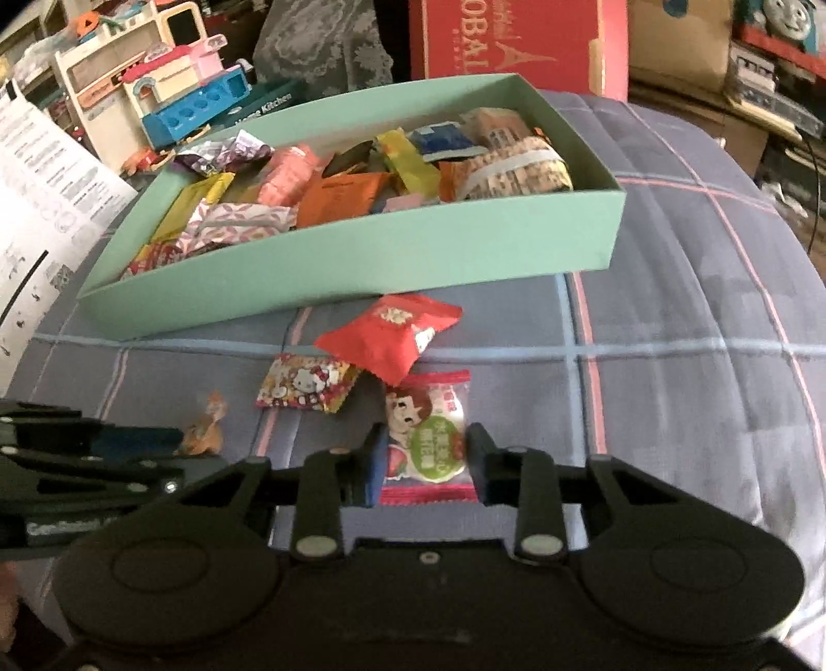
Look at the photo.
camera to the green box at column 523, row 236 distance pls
19.9 cm.
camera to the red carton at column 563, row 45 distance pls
41.3 cm.
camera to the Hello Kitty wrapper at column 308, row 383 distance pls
18.7 cm.
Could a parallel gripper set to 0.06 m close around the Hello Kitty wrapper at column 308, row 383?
Yes
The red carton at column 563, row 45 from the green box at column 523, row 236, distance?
Somewhere around 45.6 cm.
